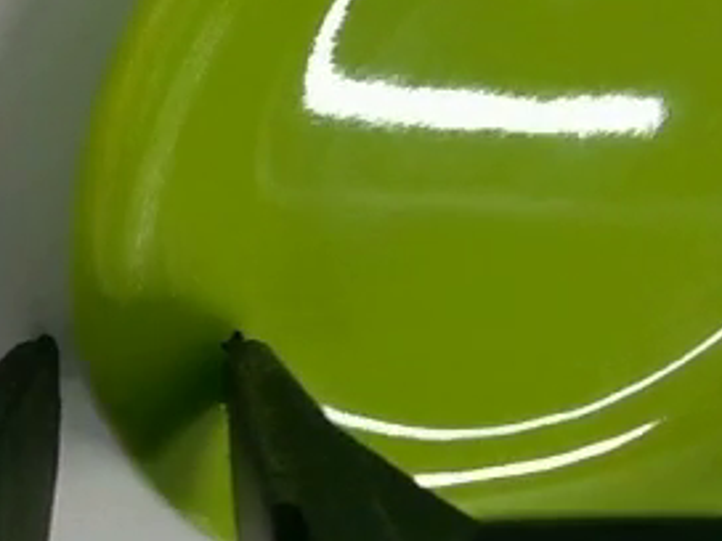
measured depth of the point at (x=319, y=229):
0.14 m
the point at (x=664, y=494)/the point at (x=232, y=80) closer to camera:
the point at (x=232, y=80)
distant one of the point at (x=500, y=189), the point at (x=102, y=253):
the point at (x=500, y=189)
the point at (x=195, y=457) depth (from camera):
0.16 m
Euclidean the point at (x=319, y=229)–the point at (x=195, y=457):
0.04 m
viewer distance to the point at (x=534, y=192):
0.15 m
